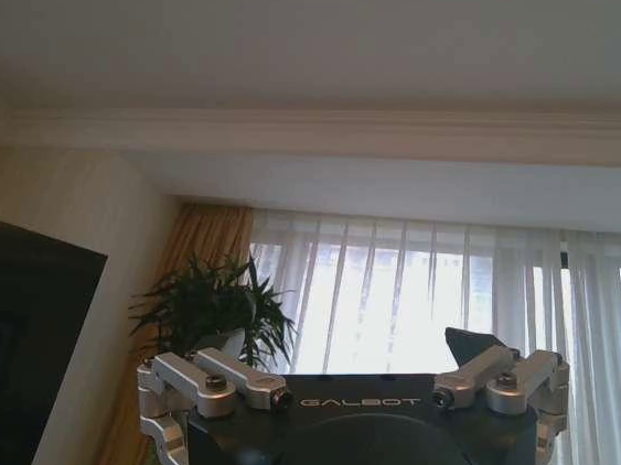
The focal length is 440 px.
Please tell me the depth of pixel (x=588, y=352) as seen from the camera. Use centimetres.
229.8
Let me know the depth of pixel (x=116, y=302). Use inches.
97.8
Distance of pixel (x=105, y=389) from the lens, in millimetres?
2452
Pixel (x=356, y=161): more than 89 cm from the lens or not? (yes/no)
yes
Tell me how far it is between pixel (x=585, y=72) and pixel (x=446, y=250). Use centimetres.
128.3
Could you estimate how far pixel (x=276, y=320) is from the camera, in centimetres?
207.2
